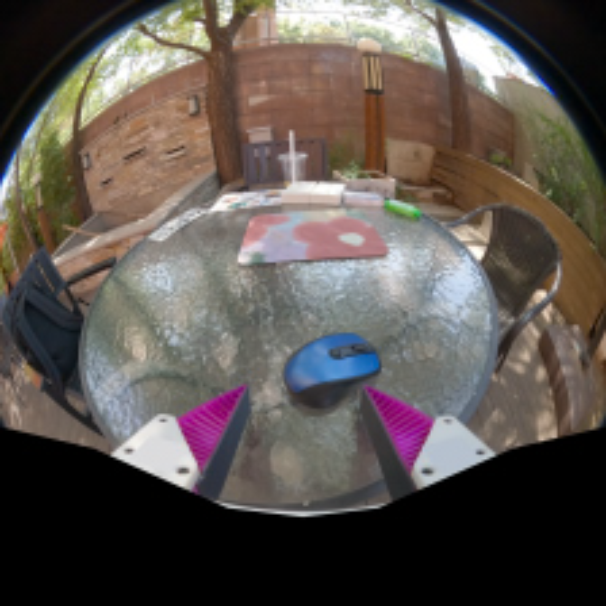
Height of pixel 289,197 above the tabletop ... 1.9 centimetres.
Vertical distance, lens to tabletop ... 20.3 centimetres.
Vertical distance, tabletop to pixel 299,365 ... 2.4 centimetres.
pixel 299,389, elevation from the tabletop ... 1.7 centimetres.
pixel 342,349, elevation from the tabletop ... 2.4 centimetres.
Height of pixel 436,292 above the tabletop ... 0.0 centimetres.
